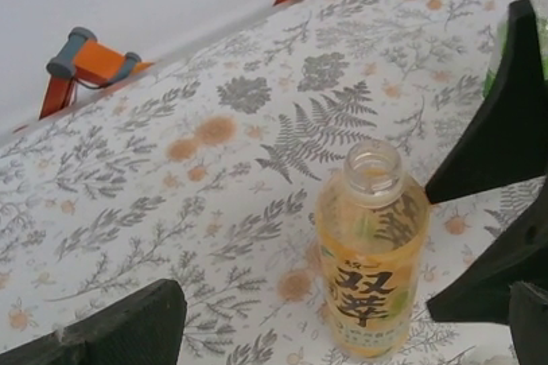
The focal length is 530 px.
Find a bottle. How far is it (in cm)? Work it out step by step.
Position in the image: (370, 249)
Edges: (318, 239), (420, 258)
Apparent size = √((420 - 318)² + (258 - 239)²) = 104 px
True size ≈ 5.6 cm
Distance from the camera = focal length × true size / apparent size = 530 × 5.6 / 104 = 28.5 cm
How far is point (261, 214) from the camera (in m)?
0.492
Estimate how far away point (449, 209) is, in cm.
48.7
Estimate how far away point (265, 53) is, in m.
0.620
